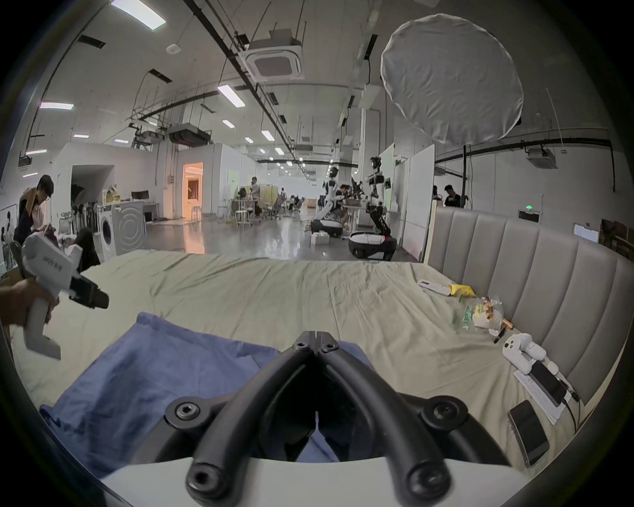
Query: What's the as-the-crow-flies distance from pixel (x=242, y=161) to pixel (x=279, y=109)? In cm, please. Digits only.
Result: 254.5
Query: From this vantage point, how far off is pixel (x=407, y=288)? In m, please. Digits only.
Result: 0.681
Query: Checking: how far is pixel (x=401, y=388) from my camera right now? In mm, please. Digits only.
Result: 268
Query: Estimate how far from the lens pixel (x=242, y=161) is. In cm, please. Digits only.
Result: 655.3
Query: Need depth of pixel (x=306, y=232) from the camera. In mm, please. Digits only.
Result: 4485
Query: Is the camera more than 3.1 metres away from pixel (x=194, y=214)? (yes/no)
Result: Yes.
